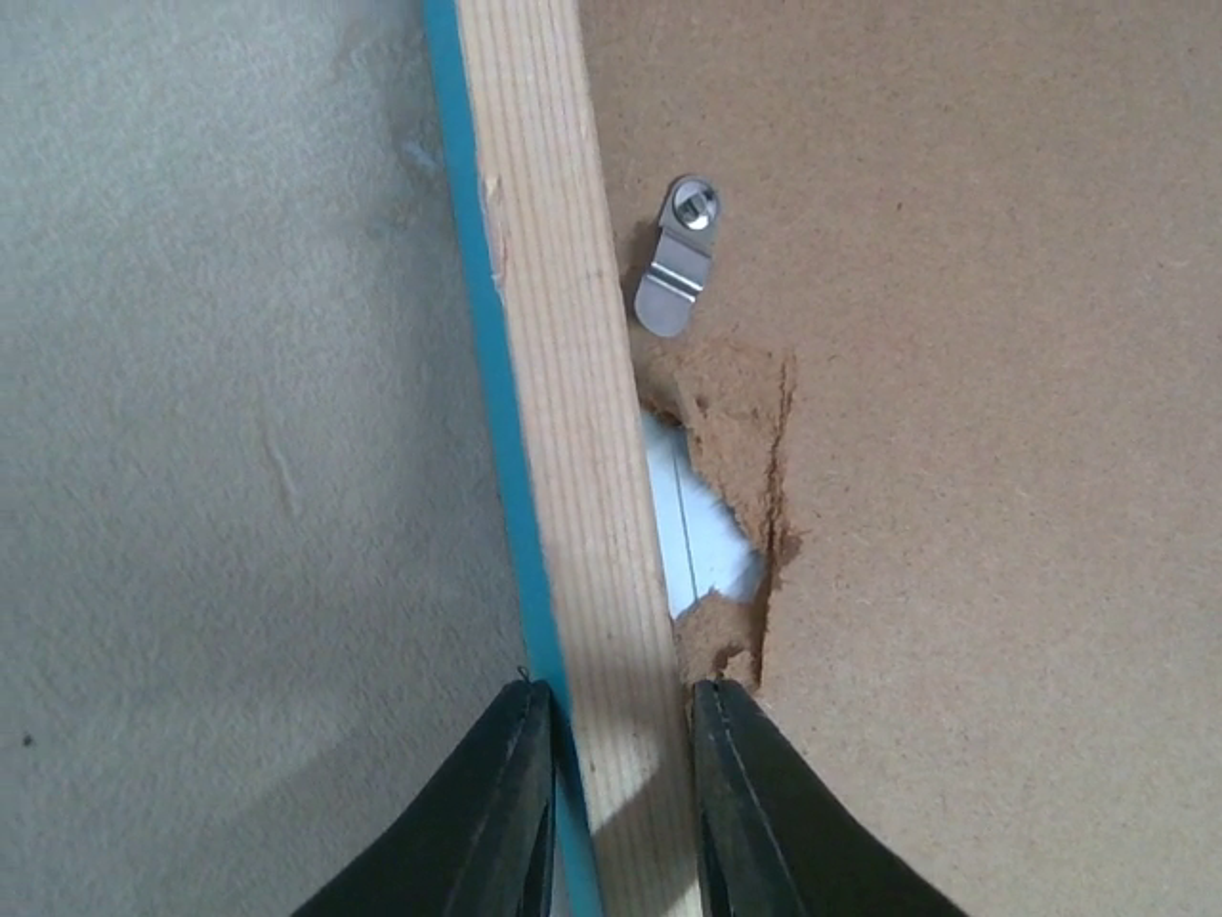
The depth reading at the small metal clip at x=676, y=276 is 11 centimeters.
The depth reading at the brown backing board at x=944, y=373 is 13 centimeters.
